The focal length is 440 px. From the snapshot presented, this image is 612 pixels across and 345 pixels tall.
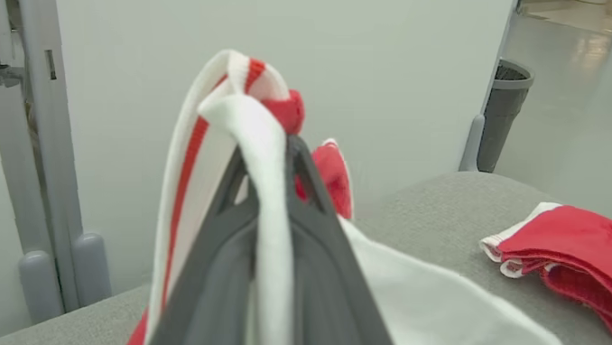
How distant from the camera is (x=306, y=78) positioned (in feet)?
2.352

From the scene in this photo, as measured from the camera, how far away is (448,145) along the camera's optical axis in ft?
3.695

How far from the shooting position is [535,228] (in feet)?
1.463

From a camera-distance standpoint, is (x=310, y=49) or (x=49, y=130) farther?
(x=310, y=49)

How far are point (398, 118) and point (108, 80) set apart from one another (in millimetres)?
613

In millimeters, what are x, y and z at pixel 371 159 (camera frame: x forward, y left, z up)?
(942, -136, 30)

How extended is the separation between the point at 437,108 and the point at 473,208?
527 millimetres

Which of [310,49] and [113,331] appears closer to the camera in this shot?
[113,331]

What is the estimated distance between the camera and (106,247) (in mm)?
628

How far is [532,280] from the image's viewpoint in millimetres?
425

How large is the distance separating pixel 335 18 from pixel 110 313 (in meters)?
0.549

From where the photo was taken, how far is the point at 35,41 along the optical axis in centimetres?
44.0

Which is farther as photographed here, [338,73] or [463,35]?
[463,35]

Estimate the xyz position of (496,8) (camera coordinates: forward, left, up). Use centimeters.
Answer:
(98.4, -42.3, 36.7)

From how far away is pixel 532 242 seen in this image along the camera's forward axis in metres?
0.417

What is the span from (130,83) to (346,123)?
1.408 ft

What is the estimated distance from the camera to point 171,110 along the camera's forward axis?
0.586m
